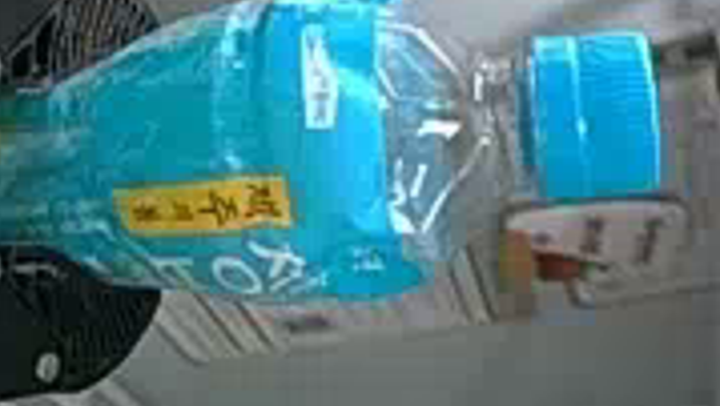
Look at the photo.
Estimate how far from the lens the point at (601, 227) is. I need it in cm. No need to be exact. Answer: 32 cm
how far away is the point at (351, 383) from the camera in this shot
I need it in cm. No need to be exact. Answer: 44 cm
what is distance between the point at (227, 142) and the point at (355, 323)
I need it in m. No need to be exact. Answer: 0.28 m
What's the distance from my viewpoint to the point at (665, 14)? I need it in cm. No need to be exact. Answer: 25 cm
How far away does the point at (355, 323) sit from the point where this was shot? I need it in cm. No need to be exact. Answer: 39 cm
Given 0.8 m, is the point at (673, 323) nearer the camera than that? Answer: yes
